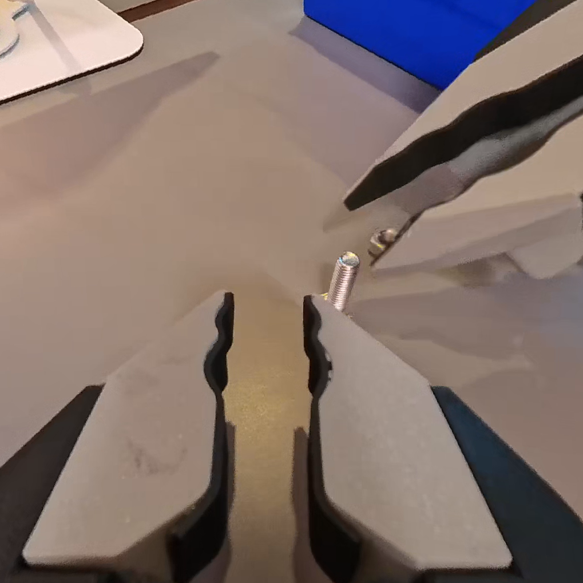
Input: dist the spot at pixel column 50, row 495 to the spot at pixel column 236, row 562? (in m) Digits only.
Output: 0.104
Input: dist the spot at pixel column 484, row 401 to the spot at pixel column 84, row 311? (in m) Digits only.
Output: 0.182
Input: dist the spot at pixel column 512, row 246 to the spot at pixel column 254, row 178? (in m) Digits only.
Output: 0.163
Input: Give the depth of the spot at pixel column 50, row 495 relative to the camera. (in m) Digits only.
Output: 0.067
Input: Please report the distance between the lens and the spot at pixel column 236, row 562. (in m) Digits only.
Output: 0.149
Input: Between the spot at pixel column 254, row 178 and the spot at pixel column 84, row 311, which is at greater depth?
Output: spot at pixel column 254, row 178
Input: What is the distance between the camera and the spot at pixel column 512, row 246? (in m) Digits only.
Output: 0.152
